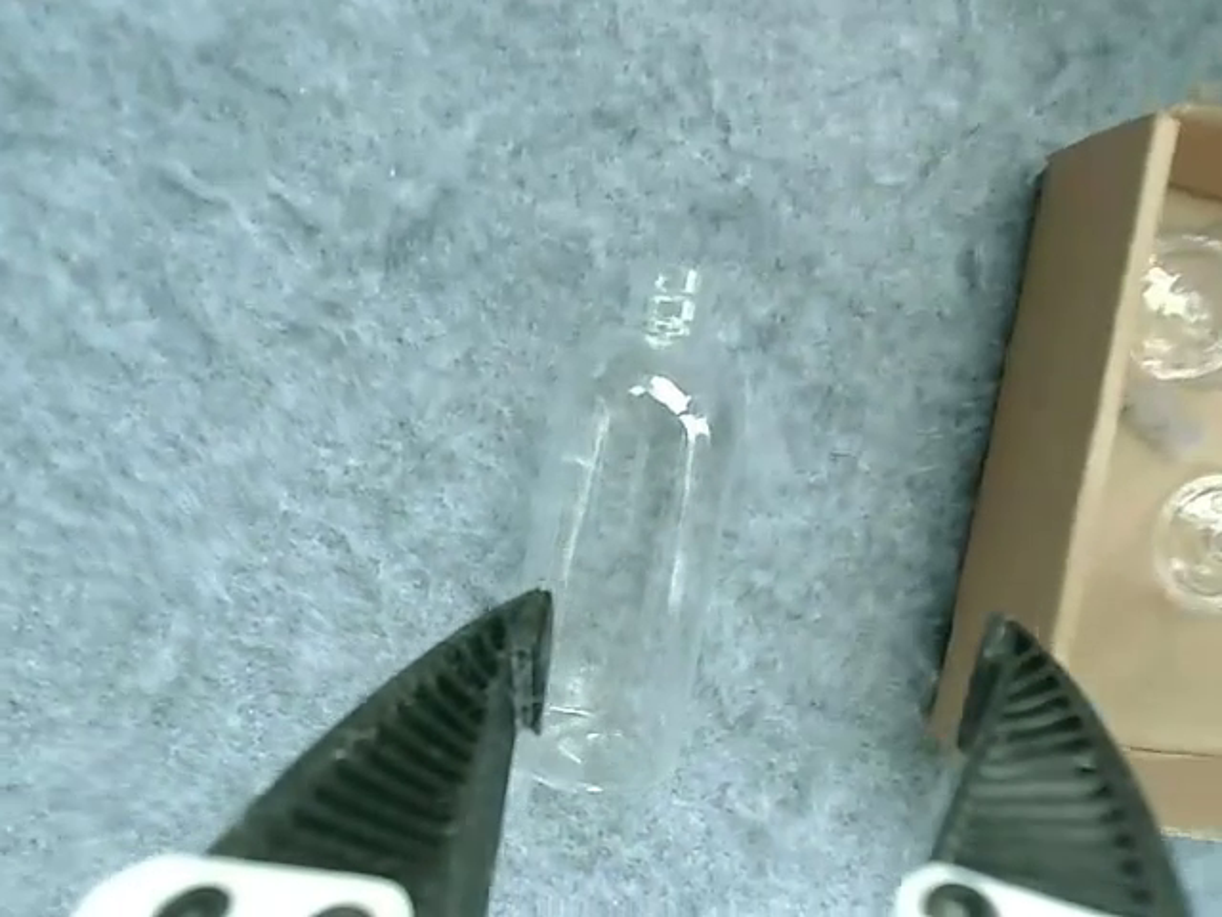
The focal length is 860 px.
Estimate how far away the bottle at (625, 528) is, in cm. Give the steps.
Physical size ≈ 13.0 cm
Opposite edges: (582, 790), (669, 272)
Apparent size = sqrt((669 - 582)^2 + (790 - 272)^2) = 525 px
Distance from the camera = focal length * physical size / apparent size = 860 * 13.0 / 525 = 21.3 cm
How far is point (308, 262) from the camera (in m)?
0.193
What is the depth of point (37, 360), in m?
0.187
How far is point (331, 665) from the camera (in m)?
0.205
